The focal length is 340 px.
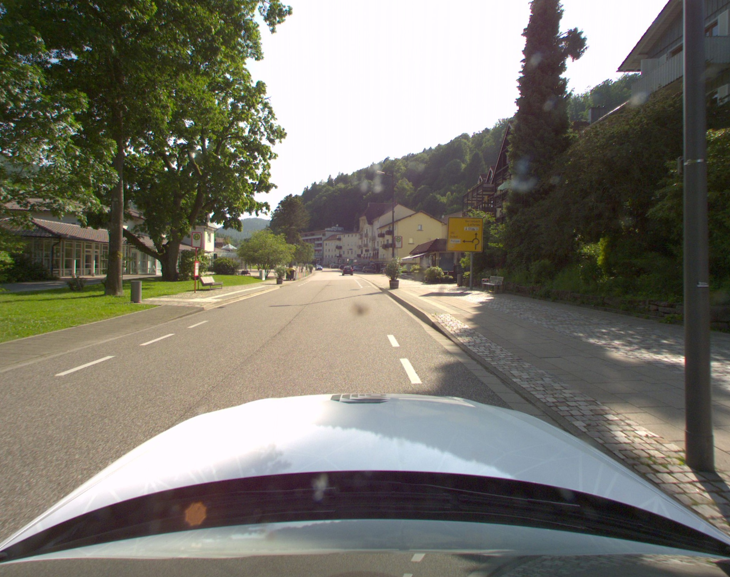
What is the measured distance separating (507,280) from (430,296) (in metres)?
5.69

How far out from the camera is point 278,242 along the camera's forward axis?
132 feet

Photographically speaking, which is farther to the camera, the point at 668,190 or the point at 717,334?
the point at 668,190

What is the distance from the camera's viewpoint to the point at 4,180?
27.2 ft

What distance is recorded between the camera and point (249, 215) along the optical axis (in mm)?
33847

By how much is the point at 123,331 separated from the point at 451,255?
37.9 m

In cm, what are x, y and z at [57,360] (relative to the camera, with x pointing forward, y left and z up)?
(571, 527, -121)

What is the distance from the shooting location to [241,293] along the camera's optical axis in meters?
18.1

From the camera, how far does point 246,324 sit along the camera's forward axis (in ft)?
30.6

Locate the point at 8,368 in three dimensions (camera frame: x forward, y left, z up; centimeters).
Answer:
(529, 568, -124)

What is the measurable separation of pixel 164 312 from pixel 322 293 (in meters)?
9.47

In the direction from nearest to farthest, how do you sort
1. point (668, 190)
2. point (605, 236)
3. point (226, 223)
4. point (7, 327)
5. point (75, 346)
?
1. point (75, 346)
2. point (7, 327)
3. point (668, 190)
4. point (605, 236)
5. point (226, 223)

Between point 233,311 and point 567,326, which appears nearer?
point 567,326

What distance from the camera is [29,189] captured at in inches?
310

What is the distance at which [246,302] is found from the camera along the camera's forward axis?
598 inches

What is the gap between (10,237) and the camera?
35.7 feet

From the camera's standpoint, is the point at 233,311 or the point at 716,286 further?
the point at 233,311

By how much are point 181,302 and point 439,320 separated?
10183 mm

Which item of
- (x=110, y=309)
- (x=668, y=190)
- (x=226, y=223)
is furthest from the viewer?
(x=226, y=223)

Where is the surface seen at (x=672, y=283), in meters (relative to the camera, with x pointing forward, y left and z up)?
(9.00, -7.89, 0.16)

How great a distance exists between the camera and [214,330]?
856cm

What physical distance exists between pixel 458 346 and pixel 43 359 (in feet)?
24.1

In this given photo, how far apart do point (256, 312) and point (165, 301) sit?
14.5ft
